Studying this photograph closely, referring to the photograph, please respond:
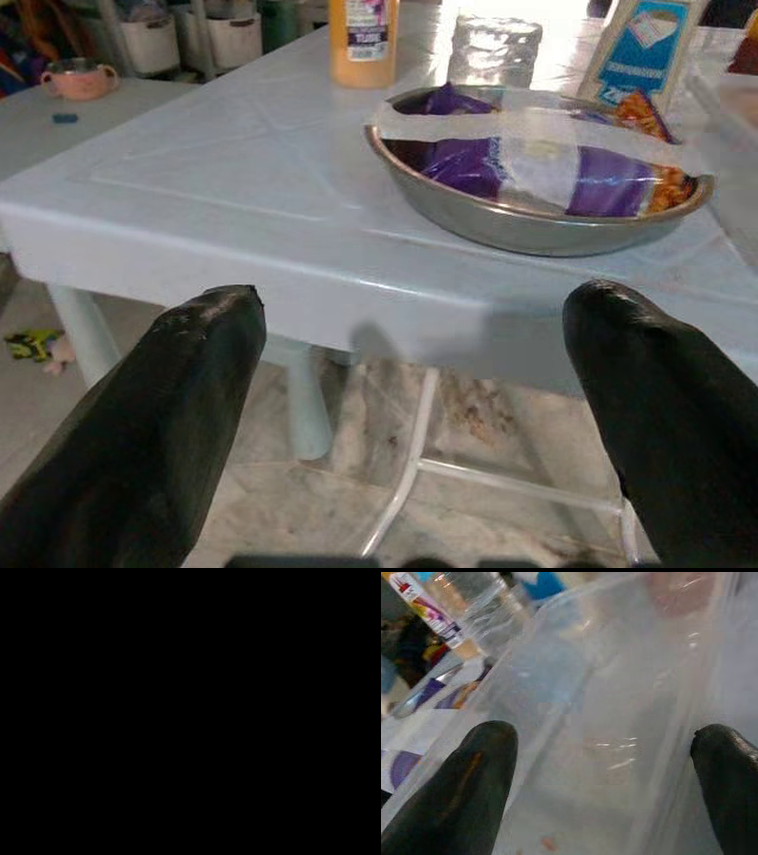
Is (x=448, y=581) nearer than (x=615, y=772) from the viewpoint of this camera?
No

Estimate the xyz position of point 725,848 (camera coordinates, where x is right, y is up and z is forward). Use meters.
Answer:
(0.040, -0.034, 0.074)

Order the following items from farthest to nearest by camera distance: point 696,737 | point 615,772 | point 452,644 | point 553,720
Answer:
1. point 452,644
2. point 553,720
3. point 615,772
4. point 696,737

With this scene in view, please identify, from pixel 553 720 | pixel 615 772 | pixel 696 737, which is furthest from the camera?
pixel 553 720

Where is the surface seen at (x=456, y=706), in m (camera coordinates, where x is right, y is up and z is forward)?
(-0.072, 0.004, 0.196)

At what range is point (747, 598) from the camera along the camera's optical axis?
16.5 cm

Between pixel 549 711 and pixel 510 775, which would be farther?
pixel 549 711

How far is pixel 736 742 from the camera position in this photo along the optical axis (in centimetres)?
7.7

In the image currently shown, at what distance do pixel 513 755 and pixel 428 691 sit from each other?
18.7cm

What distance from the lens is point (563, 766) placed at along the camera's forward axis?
6.18 inches

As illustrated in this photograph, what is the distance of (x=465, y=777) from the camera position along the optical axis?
68mm

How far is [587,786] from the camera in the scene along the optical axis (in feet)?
0.451

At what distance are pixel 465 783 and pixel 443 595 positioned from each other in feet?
0.774

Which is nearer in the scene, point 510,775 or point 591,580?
point 510,775

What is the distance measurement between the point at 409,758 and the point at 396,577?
0.225 meters

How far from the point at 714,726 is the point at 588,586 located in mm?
150

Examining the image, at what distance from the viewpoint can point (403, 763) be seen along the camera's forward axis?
0.188 metres

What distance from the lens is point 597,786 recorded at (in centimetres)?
13.4

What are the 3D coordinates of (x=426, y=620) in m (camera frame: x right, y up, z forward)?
(-0.158, 0.103, 0.345)

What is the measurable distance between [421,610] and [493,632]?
0.126 metres

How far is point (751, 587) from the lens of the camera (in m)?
0.169

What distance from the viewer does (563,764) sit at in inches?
6.25

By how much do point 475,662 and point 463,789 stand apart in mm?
182
